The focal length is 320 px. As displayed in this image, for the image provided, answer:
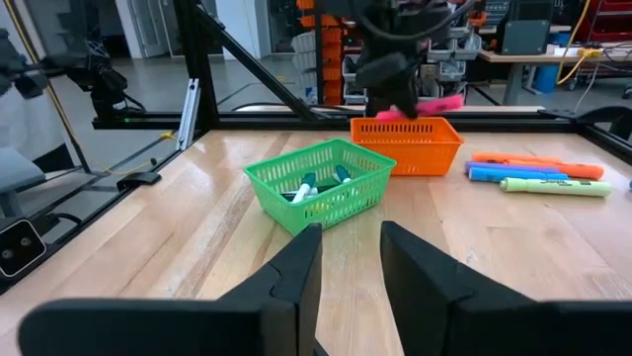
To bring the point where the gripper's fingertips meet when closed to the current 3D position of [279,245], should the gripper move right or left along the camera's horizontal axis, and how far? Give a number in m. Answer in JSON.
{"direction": "left", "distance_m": 0.049}

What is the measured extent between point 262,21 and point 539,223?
533.3 centimetres

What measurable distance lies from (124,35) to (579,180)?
238.51 inches

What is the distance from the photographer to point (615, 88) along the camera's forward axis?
3447 millimetres

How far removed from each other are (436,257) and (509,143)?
22.54 inches

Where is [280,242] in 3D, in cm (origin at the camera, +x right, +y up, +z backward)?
(-3.8, -6.5, -34.2)

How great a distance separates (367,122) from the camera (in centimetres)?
50.7

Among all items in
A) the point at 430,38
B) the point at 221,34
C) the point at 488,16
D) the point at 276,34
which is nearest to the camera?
the point at 430,38

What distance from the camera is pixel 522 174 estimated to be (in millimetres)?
421

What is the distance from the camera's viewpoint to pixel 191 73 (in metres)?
0.622

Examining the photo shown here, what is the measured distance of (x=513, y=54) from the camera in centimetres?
198.8

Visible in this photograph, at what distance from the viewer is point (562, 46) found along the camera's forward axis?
81.94 inches

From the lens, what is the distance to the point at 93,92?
0.674m

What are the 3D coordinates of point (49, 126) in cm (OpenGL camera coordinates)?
(-183.2, 37.9, -217.9)

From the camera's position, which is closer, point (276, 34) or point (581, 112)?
point (581, 112)

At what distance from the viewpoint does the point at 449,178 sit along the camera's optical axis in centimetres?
45.1

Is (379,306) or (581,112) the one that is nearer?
(379,306)

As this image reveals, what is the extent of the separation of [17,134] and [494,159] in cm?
263.0

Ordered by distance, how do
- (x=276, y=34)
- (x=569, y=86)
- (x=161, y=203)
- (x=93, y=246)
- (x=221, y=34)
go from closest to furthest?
1. (x=93, y=246)
2. (x=161, y=203)
3. (x=221, y=34)
4. (x=569, y=86)
5. (x=276, y=34)

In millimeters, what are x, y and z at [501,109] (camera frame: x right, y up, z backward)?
(395, 154, -682)

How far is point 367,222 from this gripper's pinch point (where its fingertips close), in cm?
26.4

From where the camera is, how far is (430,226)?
354 millimetres

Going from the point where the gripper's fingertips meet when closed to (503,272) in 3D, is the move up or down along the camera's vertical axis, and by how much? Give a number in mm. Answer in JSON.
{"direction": "down", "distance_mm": 64}

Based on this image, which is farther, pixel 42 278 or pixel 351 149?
pixel 351 149

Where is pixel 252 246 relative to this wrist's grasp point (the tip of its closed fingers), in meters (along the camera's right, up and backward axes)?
(-0.078, -0.050, -0.229)

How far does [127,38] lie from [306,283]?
6.125 meters

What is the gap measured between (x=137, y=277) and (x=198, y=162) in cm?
26.4
